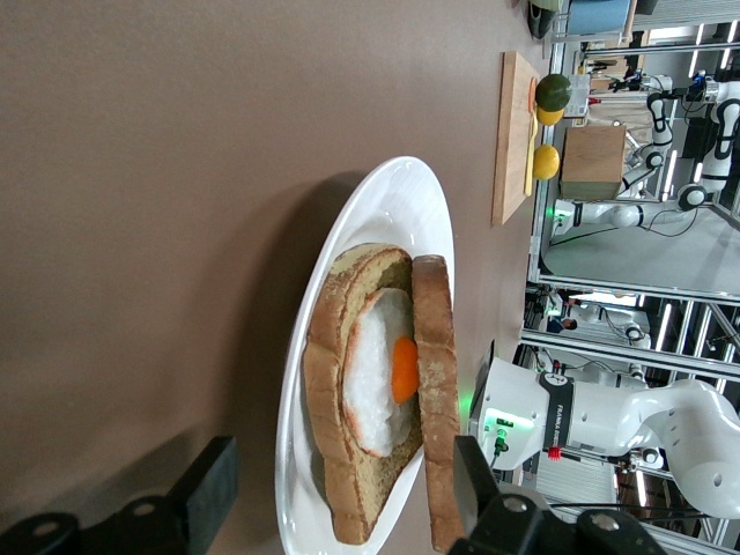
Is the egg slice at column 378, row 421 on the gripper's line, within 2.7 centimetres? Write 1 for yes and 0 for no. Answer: 1
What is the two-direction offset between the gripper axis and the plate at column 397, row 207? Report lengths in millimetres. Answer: It's 23 millimetres right and 96 millimetres up in the gripper's frame.
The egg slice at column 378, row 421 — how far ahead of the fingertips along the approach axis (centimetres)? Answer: The egg slice at column 378, row 421 is 5.5 centimetres ahead.
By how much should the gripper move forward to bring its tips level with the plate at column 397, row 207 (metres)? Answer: Roughly 0.092 metres ahead of the tips.
